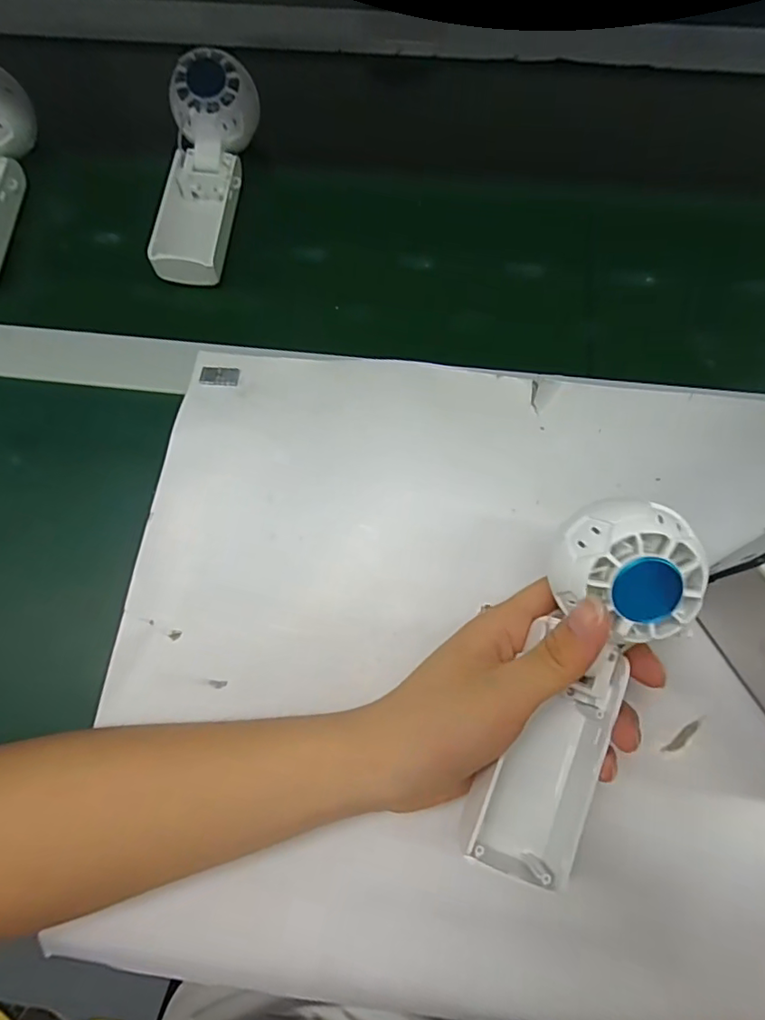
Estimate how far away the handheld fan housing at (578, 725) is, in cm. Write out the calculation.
Endpoints: (652, 501), (526, 883)
Physical size ≈ 17.4 cm
Size in the image = √((652 - 526)² + (883 - 501)²) = 402 px
Focal length ≈ 550 px
Distance from the camera = focal length · physical size / size in the image = 550 · 17.4 / 402 = 23.8 cm
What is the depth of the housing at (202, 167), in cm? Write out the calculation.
Endpoints: (221, 49), (190, 286)
Physical size ≈ 17.0 cm
Size in the image = √((221 - 190)² + (286 - 49)²) = 239 px
Distance from the camera = focal length · physical size / size in the image = 550 · 17.0 / 239 = 39.1 cm
